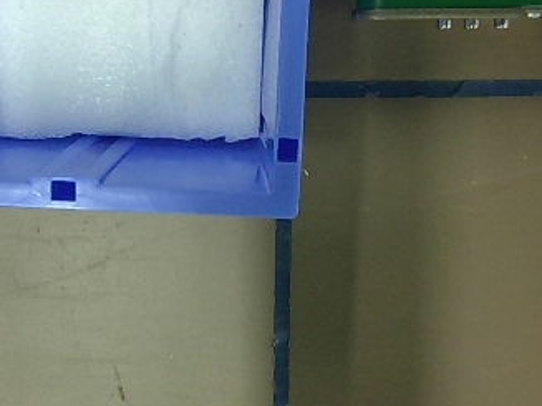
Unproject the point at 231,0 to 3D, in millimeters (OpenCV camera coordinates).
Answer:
(-22, -109, 413)

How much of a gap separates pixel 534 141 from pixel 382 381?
176mm

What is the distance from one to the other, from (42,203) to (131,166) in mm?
60

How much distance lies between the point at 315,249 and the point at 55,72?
0.618ft

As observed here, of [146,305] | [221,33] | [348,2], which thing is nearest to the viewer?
[221,33]

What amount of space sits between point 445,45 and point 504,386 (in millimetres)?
220

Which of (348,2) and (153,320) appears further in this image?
(153,320)

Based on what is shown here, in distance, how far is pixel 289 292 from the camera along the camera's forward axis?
1.585ft

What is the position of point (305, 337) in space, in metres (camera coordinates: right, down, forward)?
(0.022, 0.085, 0.490)

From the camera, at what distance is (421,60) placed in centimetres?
45.9

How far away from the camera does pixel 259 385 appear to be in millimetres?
495

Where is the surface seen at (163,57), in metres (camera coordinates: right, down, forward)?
(-0.059, -0.080, 0.417)

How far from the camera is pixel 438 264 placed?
48.5 cm

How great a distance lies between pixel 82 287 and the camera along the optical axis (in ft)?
1.559

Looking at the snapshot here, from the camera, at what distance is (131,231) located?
470mm

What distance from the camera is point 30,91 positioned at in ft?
1.361

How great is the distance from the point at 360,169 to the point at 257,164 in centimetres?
9.4

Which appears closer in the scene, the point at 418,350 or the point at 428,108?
the point at 428,108

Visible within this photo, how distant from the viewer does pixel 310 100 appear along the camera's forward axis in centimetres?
46.0

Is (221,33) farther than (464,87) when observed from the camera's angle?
No

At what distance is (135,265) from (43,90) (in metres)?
0.124

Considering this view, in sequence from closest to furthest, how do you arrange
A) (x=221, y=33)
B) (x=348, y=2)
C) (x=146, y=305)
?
(x=221, y=33), (x=348, y=2), (x=146, y=305)

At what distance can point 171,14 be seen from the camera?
412 mm
